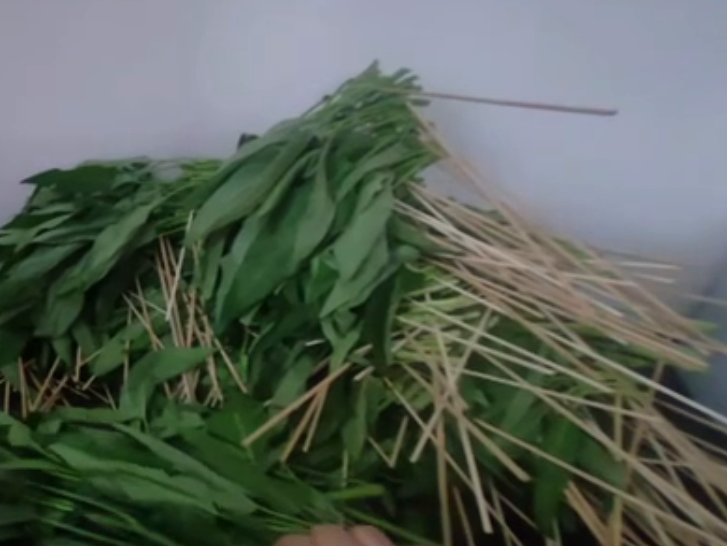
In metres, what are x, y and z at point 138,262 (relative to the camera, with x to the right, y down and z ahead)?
(-0.211, -0.017, 0.570)

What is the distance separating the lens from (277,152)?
17.94 inches

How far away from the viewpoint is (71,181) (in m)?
0.556

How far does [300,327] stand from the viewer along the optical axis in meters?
0.465

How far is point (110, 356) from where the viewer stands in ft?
1.716

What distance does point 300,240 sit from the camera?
441 millimetres

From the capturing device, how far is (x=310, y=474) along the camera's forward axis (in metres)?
0.443

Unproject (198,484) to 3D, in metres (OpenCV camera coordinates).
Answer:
(-0.092, 0.175, 0.355)

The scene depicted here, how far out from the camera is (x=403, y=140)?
526 mm

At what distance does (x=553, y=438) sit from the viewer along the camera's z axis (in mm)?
467

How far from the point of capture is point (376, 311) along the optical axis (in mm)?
460

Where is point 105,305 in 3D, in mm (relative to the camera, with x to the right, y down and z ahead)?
(-240, 41, 550)
